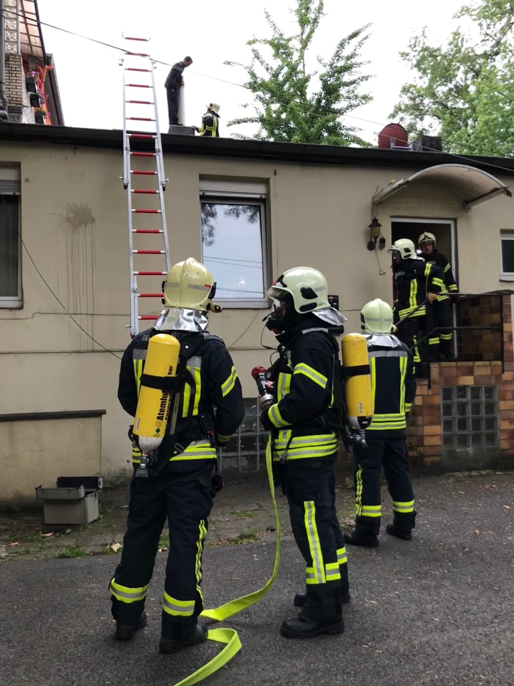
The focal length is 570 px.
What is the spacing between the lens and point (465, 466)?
6.84 metres

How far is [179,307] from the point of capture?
313 centimetres

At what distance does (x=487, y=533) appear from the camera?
486 cm

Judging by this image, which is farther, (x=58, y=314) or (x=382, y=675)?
(x=58, y=314)

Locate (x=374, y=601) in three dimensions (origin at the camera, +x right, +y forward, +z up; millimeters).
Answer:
(734, 3545, -1609)

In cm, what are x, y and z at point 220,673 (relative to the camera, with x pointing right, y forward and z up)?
(-18, 275, -160)

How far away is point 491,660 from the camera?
9.32ft

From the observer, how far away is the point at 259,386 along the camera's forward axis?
3477 millimetres

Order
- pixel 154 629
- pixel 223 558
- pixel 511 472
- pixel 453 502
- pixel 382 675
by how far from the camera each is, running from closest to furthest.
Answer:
pixel 382 675 < pixel 154 629 < pixel 223 558 < pixel 453 502 < pixel 511 472

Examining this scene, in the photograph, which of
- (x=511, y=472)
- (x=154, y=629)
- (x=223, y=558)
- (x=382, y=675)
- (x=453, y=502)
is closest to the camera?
(x=382, y=675)

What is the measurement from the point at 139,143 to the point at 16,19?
27.3ft

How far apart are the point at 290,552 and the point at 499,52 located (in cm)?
2886

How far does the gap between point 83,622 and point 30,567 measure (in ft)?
3.76

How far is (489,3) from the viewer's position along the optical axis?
25.6m

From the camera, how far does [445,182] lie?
7.46 m

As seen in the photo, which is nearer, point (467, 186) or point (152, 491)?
point (152, 491)

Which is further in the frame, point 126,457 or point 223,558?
point 126,457

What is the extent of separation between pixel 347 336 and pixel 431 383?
357cm

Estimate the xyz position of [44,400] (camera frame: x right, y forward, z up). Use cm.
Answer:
(-229, 614, -62)

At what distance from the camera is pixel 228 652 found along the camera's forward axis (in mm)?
2818

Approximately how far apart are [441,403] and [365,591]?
11.6 feet

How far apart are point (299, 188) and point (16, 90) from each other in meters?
7.97

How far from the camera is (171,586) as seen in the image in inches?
113
